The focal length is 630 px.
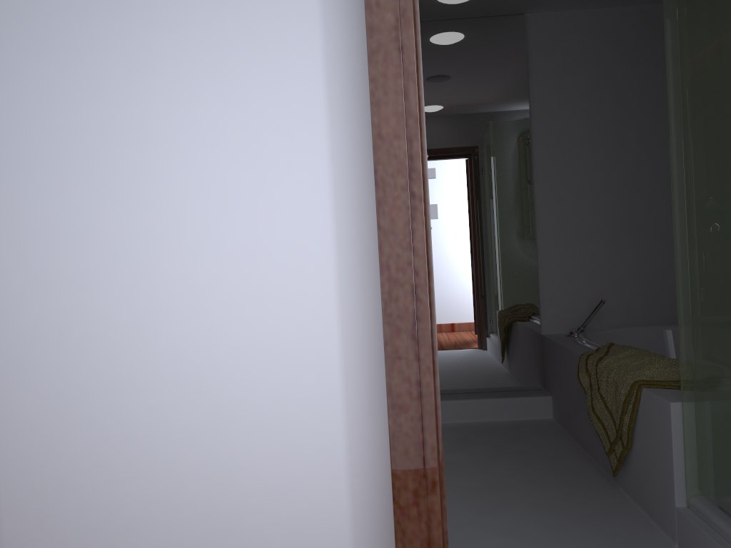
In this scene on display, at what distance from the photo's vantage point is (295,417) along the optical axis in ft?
3.71

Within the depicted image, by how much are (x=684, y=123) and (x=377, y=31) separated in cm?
125

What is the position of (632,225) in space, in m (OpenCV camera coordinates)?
(1.55, -0.28, 3.68)

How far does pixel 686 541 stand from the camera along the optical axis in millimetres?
1902

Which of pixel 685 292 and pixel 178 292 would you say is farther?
pixel 685 292

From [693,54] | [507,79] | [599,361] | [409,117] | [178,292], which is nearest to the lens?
[409,117]

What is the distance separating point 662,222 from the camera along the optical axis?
3.67m

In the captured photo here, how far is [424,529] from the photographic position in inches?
42.1

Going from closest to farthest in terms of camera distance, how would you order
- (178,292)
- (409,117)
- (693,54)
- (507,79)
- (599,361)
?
(409,117)
(178,292)
(693,54)
(599,361)
(507,79)

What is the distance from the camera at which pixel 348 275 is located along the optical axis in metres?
1.12

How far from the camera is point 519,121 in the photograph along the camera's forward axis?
3.68 metres

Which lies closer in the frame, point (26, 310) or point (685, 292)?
point (26, 310)

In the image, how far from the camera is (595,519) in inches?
86.5

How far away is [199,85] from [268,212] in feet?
0.84

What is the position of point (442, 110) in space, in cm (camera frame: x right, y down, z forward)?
(45, -95, 370)

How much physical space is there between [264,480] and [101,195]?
1.94ft

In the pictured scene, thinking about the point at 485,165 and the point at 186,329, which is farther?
the point at 485,165

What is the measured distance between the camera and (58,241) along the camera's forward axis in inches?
45.1

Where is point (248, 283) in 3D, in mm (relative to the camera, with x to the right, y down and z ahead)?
(-208, 17, 1129)

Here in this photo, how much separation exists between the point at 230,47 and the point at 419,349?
24.6 inches

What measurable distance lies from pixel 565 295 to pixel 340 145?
2.89 m

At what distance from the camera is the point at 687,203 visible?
190 cm

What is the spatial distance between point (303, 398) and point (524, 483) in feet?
5.76
